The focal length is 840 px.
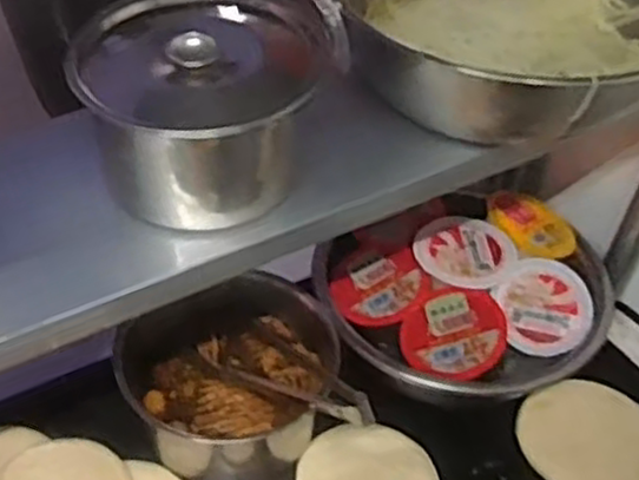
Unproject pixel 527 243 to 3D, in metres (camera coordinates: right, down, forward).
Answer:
(0.197, 0.006, 0.838)

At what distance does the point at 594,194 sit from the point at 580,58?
290 mm

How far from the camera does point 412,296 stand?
0.786m

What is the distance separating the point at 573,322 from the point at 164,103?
46.4 centimetres

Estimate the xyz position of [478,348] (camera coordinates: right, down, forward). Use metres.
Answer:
(0.137, 0.096, 0.750)

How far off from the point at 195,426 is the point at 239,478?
0.207ft

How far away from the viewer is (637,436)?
0.800m

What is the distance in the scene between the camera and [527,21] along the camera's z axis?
0.680 metres

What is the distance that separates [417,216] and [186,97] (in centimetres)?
38.1

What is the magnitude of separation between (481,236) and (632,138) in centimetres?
16.6

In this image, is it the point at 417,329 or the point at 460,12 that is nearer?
the point at 460,12

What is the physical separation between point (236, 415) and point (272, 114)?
0.323 meters

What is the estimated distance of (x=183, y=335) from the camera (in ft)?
2.656

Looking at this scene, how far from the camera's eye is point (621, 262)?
0.880 meters

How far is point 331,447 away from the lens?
0.760 m

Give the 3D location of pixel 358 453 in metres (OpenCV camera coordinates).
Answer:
(0.035, 0.193, 0.751)

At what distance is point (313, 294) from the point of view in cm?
79.4

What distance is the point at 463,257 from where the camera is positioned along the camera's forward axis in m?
0.803

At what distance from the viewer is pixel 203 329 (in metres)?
0.821
